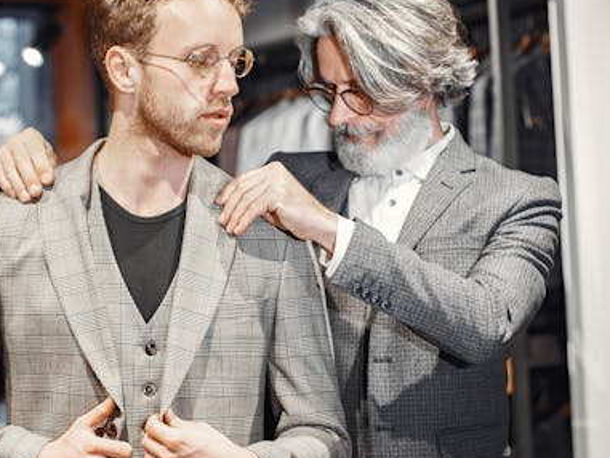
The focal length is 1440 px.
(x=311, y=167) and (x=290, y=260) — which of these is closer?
(x=290, y=260)

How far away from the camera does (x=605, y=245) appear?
402 cm

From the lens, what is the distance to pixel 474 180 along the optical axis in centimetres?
254

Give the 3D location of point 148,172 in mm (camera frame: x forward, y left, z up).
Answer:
(2200, 240, 87)

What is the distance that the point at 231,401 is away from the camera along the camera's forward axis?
2.11m

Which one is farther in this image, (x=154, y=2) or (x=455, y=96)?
(x=455, y=96)

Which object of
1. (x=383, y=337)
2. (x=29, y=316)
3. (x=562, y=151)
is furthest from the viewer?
(x=562, y=151)

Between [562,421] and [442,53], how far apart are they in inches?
95.2

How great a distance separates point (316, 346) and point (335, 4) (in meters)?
0.68

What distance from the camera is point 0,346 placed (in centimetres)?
219

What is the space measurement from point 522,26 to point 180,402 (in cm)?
317

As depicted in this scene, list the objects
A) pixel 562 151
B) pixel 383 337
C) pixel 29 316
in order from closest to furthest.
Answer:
pixel 29 316
pixel 383 337
pixel 562 151

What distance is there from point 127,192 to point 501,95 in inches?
82.3

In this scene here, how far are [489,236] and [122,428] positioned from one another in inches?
31.0

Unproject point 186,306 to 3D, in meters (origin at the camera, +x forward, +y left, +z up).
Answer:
(2.09, 0.17, -0.11)

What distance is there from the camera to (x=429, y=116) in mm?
2605

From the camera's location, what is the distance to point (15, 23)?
8.12m

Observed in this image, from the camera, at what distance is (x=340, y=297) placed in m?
2.53

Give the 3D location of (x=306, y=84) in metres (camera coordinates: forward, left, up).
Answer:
(2.64, 0.00, 0.26)

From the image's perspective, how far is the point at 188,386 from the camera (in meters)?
2.08

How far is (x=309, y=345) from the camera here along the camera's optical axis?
7.10 ft

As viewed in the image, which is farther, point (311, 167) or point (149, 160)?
point (311, 167)

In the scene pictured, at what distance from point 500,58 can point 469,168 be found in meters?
1.62
